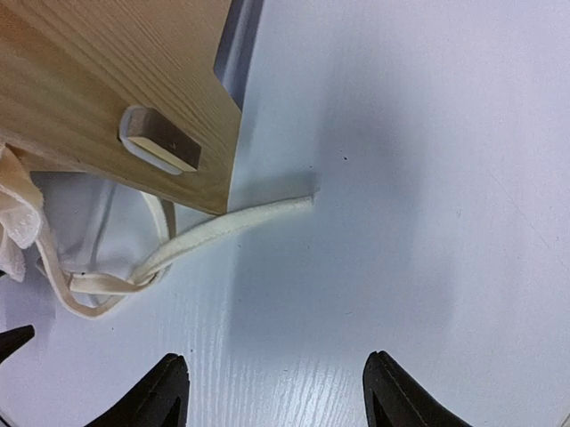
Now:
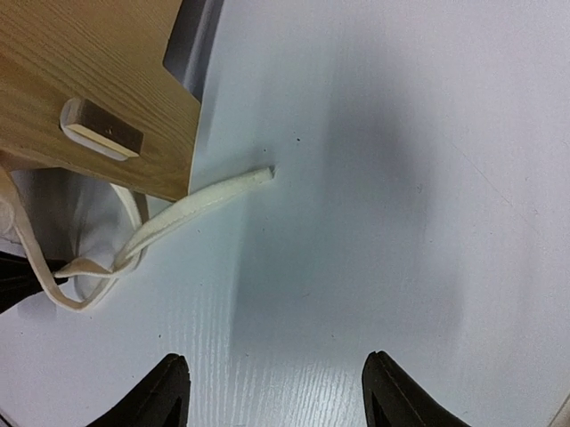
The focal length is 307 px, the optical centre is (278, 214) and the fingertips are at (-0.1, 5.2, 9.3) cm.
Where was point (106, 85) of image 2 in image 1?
[164, 92]
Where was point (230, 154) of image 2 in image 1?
[273, 170]
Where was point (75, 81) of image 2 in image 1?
[135, 86]
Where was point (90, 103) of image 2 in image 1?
[154, 113]
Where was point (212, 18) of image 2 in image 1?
[252, 18]
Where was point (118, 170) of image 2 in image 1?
[171, 185]
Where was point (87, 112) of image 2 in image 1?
[154, 124]
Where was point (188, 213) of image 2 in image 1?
[221, 232]
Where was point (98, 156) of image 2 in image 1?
[154, 169]
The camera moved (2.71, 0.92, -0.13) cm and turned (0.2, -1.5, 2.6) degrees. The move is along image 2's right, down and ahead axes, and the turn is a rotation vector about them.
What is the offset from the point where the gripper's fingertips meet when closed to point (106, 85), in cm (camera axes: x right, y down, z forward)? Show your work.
Match in image 1: (164, 92)
Lens distortion: too large to triangulate
Depth by eye ≈ 9.7 cm
Right of the camera ≈ -6.6 cm
Down from the camera ≈ -4.9 cm
From the fingertips = (right, down, depth) − fingertips = (-6.6, -4.9, 9.7) − (-0.1, 5.2, 9.3) = (-6.5, -10.1, 0.4) cm
If I closed now, would that point be between the fingertips? no
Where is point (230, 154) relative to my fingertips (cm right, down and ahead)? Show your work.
Match in image 1: (273, 170)
Lens distortion: small
Without the rotation = (273, 170) rotated by (-0.2, 1.5, -2.6) degrees = (279, 171)
Disparity in x = 279 − 230 = 49 px
Pixels from centre = 279 − 278 = 1 px
Depth = (focal length × move right − pixels from centre × move ahead) ÷ disparity = (307 × 2.71 − 1 × (-0.13)) ÷ 49 = (831.97 − (-0.13)) ÷ 49 = 832.1 ÷ 49 = 17.0 cm
Right of the camera ≈ -2.8 cm
Down from the camera ≈ -3.4 cm
From the fingertips = (right, down, depth) − fingertips = (-2.8, -3.4, 17.0) − (-0.1, 5.2, 9.3) = (-2.7, -8.6, 7.7) cm
If I closed now, would that point be between the fingertips? no
